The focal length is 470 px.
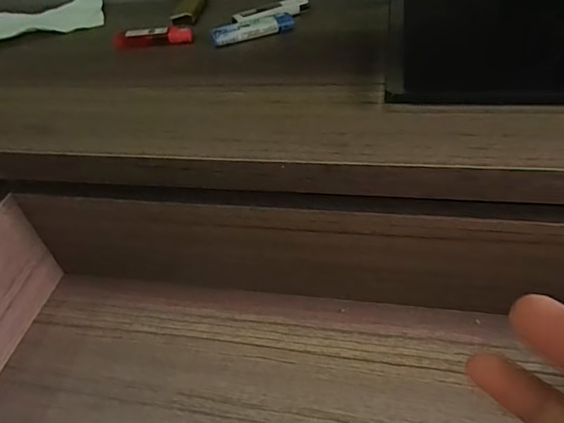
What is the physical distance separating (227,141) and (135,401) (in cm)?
22.1

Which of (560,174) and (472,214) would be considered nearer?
(560,174)

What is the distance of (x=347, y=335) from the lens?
0.398 meters

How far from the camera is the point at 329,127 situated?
13.18 inches

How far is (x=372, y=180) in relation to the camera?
303 mm

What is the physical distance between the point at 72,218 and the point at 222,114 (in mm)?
172

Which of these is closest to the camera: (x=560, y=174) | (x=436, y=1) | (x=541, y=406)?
(x=541, y=406)

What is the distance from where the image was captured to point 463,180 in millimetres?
294

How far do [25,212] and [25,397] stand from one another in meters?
0.158

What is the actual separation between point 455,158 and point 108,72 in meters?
0.324

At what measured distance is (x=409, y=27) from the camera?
1.702 feet

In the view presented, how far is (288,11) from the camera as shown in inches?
18.72

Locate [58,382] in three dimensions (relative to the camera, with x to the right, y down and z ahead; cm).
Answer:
(-18.8, 14.4, 39.6)

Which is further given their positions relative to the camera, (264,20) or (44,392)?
(264,20)

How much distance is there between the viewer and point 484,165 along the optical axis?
287mm

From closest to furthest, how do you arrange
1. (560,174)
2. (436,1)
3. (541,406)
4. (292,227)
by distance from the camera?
(541,406), (560,174), (292,227), (436,1)

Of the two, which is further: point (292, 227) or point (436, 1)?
point (436, 1)

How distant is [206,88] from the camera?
1.306 feet

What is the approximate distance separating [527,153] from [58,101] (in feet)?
1.226

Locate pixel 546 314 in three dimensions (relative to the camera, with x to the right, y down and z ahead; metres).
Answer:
(0.072, 0.028, 0.128)

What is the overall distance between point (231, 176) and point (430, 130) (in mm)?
140

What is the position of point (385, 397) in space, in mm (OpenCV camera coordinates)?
(79, 142, 358)

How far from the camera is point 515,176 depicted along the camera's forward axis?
285mm
